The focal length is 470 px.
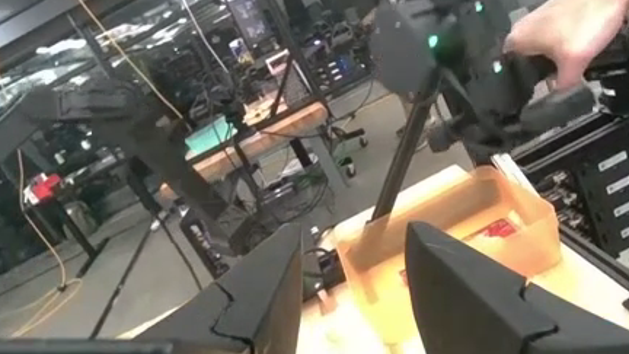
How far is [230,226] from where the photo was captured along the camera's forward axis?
683mm

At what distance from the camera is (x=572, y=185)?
0.728m

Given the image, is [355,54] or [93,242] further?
[93,242]

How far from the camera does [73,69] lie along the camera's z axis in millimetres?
4131

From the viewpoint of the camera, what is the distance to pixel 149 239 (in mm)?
4619

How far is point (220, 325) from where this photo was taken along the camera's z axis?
2.43 inches

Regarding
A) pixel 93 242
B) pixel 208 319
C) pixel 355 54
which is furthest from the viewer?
pixel 93 242

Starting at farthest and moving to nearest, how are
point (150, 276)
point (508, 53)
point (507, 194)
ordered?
point (150, 276)
point (507, 194)
point (508, 53)

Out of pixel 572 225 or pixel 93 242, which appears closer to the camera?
pixel 572 225

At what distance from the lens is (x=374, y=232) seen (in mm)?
706

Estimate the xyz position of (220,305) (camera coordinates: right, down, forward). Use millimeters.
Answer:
(-13, 18, 67)

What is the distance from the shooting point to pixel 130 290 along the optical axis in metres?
3.641

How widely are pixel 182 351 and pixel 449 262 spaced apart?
0.058 metres

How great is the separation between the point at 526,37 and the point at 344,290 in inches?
18.30

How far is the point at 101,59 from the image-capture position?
160.74 inches

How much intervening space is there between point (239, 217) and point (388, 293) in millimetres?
237

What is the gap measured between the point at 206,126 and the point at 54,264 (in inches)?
147.09

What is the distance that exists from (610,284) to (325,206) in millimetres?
2405

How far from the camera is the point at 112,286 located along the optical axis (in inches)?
153.01

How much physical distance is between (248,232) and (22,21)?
4290mm

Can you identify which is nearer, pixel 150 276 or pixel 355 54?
pixel 355 54

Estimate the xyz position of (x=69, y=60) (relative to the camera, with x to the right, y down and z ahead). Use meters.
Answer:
(-2.158, -1.027, 4.101)

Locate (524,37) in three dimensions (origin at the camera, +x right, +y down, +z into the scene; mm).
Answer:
(169, -112, 372)
